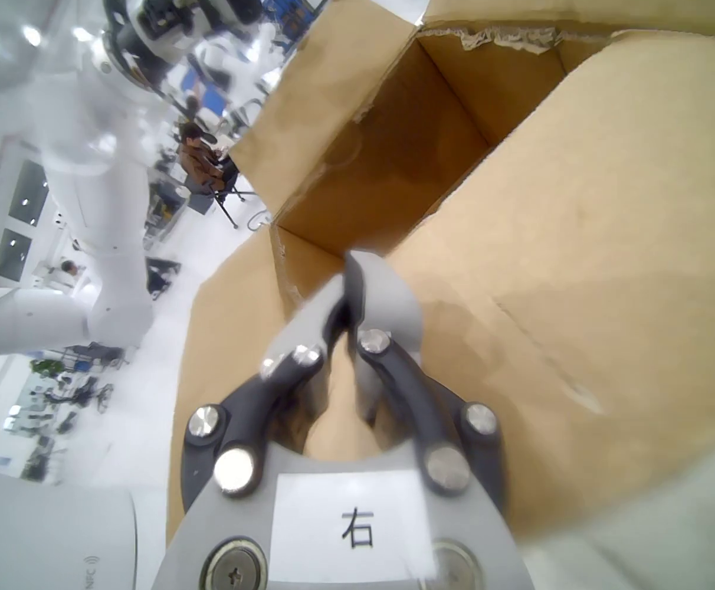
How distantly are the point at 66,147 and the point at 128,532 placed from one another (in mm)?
425

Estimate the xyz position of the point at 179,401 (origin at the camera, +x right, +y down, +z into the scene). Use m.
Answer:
(-0.148, 0.089, 0.231)

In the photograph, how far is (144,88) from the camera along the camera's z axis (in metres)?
0.274

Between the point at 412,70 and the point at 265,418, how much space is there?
0.288 metres

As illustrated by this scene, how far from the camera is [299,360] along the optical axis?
0.085m

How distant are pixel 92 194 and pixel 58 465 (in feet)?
20.649

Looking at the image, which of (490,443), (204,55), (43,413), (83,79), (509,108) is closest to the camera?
(490,443)

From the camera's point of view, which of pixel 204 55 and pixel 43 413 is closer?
pixel 204 55

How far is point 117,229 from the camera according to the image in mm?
367

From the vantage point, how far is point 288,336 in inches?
3.65

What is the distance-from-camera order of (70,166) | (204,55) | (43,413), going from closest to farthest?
1. (70,166)
2. (204,55)
3. (43,413)

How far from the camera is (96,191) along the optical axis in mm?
323

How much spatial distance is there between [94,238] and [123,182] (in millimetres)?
94

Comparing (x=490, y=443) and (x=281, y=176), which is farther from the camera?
(x=281, y=176)

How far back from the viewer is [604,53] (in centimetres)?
11.2

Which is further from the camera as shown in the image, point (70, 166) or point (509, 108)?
point (70, 166)

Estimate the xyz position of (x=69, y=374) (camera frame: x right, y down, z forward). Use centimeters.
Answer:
(-450.3, 126.8, 413.0)

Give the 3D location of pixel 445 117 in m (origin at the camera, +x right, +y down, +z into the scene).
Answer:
(0.087, -0.176, 0.271)

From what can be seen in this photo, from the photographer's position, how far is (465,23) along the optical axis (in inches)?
6.82

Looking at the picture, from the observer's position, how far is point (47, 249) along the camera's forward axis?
14.321ft

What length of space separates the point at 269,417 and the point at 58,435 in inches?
256.42

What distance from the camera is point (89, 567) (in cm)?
23.9

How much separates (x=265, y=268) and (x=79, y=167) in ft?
0.900
